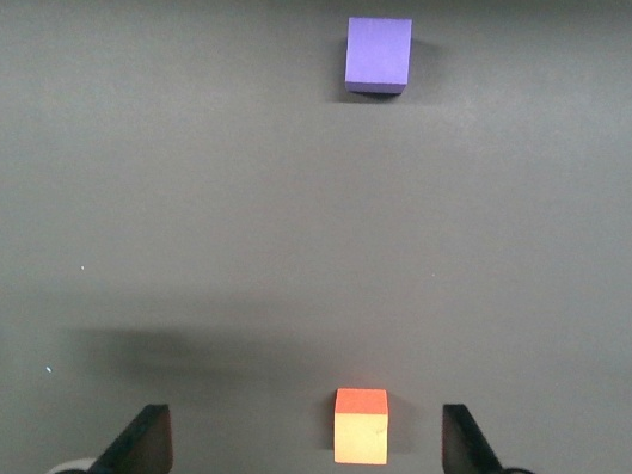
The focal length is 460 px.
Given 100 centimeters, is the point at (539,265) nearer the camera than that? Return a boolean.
true
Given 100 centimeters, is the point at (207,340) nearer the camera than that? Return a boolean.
true
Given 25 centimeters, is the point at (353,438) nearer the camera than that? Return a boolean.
false
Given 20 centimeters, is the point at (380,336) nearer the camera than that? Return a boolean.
false
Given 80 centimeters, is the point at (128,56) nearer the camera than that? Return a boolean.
true
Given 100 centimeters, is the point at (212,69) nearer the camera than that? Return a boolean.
true
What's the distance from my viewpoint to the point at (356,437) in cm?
52 centimeters
